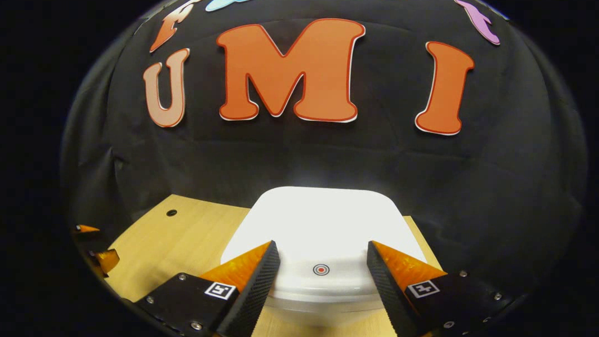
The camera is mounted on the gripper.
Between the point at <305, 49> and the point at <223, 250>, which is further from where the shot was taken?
The point at <223, 250>.

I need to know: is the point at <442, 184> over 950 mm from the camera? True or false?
False.

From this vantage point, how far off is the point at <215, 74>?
About 353 mm.

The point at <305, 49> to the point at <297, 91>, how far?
About 109 mm.

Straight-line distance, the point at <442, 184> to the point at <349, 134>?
About 360 mm.

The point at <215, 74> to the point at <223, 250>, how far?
About 520 mm.

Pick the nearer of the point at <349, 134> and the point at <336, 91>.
The point at <336, 91>.

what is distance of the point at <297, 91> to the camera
About 351 mm.

